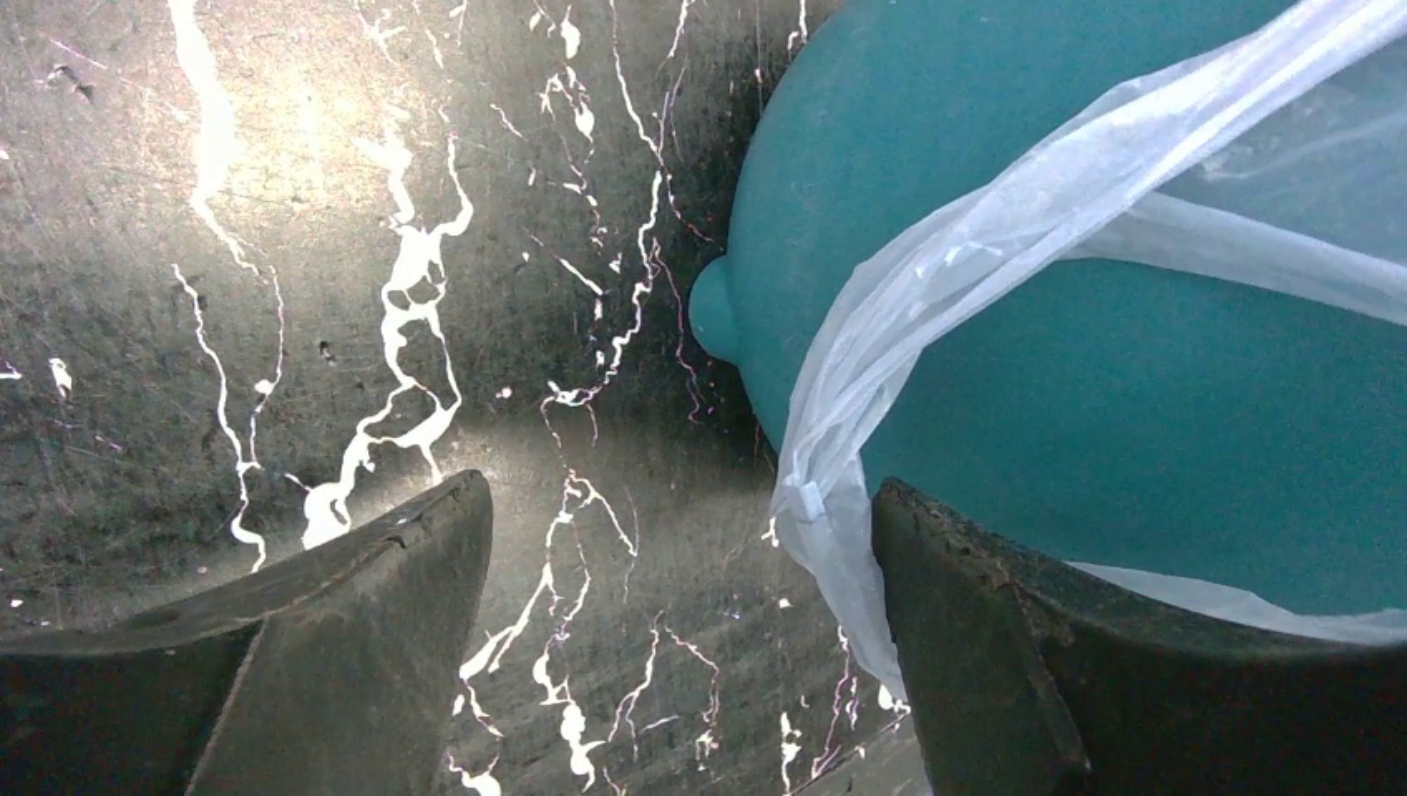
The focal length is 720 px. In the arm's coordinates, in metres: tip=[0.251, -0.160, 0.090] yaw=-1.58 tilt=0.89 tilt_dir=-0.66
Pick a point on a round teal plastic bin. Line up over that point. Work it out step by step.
Round teal plastic bin: pixel (1150, 418)
Going straight down, the gripper lands at: (679, 490)
Gap right in the picture ≈ 0.046 m
Gap up in the picture ≈ 0.021 m
Picture right, in the arm's axes = (cos(yaw), sin(yaw)) = (cos(-1.58), sin(-1.58)) = (-0.009, -1.000)
Picture up, in the arm's axes = (-sin(yaw), cos(yaw)) = (1.000, -0.009)
Move = gap right × picture right + gap up × picture up = 0.046 × (-0.009, -1.000) + 0.021 × (1.000, -0.009) = (0.021, -0.046) m
New position = tip + move = (0.251, -0.160) + (0.021, -0.046) = (0.272, -0.206) m
Distance to move = √(0.021² + (-0.046)²) = 0.051 m
Lined up to begin with (within 0.02 m)? 0.051 ≥ 0.02, so no
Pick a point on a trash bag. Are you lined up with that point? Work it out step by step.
Trash bag: pixel (1120, 191)
Going straight down, the gripper lands at: (679, 490)
Gap right in the picture ≈ 0.031 m
Gap up in the picture ≈ 0.057 m
Picture right, in the arm's axes = (cos(yaw), sin(yaw)) = (cos(-1.58), sin(-1.58)) = (-0.009, -1.000)
Picture up, in the arm's axes = (-sin(yaw), cos(yaw)) = (1.000, -0.009)
Move = gap right × picture right + gap up × picture up = 0.031 × (-0.009, -1.000) + 0.057 × (1.000, -0.009) = (0.057, -0.032) m
New position = tip + move = (0.251, -0.160) + (0.057, -0.032) = (0.308, -0.192) m
Distance to move = √(0.057² + (-0.032)²) = 0.065 m
Lined up (within 0.02 m)? 0.065 ≥ 0.02, so no
